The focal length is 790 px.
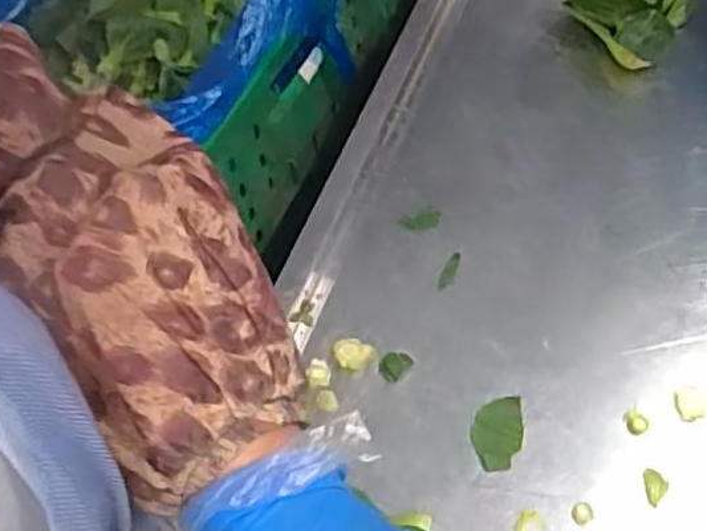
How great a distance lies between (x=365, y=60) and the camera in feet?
2.920

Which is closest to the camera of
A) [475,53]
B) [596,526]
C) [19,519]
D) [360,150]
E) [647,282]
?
[19,519]

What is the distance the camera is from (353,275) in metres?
0.533

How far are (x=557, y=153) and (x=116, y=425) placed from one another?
0.402 meters

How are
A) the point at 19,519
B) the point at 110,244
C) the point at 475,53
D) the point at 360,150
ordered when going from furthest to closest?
the point at 475,53
the point at 360,150
the point at 110,244
the point at 19,519

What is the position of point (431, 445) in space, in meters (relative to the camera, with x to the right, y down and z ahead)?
(0.047, 0.106, 0.461)

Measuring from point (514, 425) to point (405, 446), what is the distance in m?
0.066

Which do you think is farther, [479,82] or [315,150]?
[315,150]

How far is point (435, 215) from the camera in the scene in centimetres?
55.3

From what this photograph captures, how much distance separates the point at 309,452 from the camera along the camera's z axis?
269mm

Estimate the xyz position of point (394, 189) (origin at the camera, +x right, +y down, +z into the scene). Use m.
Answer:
(0.031, -0.055, 0.577)

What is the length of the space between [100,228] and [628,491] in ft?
1.039

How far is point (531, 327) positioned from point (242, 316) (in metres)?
0.250

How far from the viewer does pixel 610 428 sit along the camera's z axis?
1.496ft

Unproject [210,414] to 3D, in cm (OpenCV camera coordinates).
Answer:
(-4.8, 5.2, 27.8)

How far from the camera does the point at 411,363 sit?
1.613 feet

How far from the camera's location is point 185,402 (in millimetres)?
278

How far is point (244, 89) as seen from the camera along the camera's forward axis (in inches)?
27.41

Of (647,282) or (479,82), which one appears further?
(479,82)

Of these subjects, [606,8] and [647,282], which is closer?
[647,282]

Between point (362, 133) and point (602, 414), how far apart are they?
26.5 centimetres

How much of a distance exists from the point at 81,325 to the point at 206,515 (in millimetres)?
81

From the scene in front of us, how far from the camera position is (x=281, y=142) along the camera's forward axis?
2.528ft
